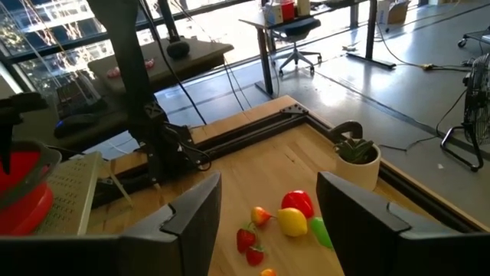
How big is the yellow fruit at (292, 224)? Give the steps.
Physical span ≈ 4.5 cm
Endpoints: (288, 208), (296, 236)
Span in the image = √((296 − 288)² + (236 − 208)²) = 29 px
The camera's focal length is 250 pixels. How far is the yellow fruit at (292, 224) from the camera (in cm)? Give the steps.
Distance = focal length × physical span ÷ span in the image = 250 × 4.5 ÷ 29 = 38.8 cm
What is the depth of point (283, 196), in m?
0.486
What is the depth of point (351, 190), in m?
0.084
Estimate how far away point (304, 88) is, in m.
2.779
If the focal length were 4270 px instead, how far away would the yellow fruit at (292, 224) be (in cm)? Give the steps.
Distance = focal length × physical span ÷ span in the image = 4270 × 4.5 ÷ 29 = 662.6 cm
